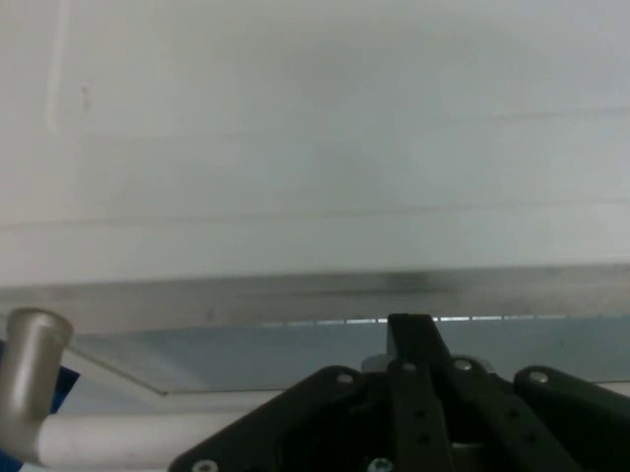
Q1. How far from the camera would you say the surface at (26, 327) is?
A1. Around 20.7 centimetres

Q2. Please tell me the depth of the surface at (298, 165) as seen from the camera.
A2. Around 19.9 centimetres

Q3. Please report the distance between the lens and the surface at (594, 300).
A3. Around 20.3 centimetres

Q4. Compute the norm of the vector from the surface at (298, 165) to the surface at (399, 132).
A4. Around 3.6 centimetres

